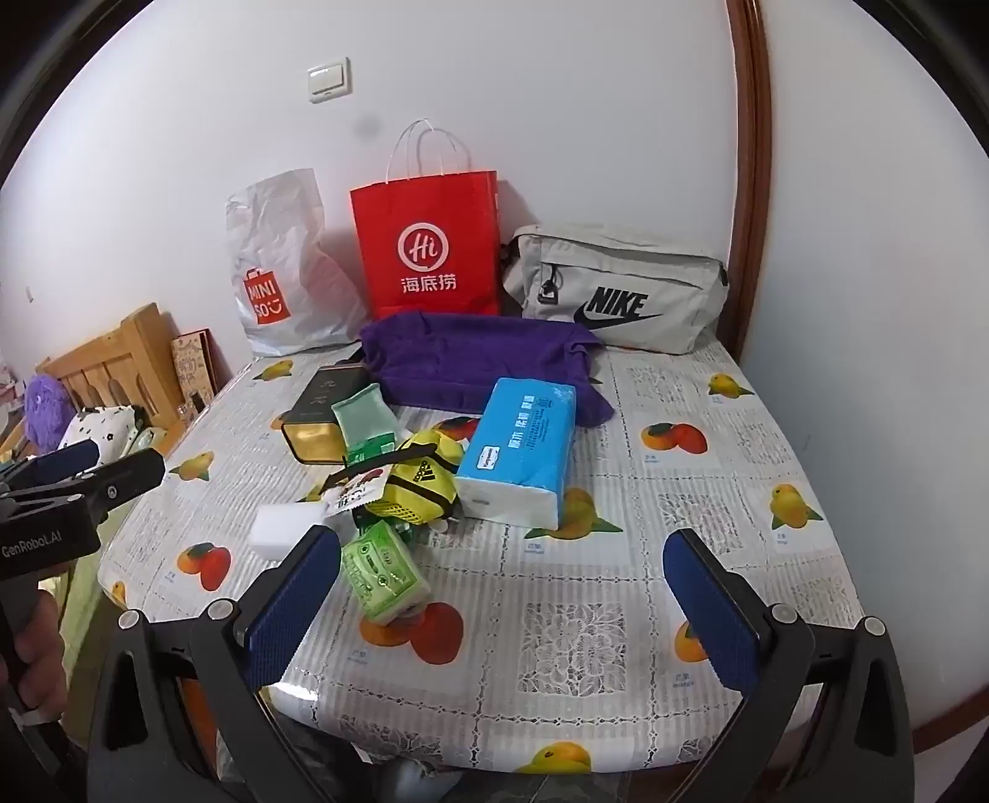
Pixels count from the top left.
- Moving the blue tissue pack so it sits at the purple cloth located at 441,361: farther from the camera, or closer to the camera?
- farther
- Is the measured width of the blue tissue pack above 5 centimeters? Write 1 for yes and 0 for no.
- 1
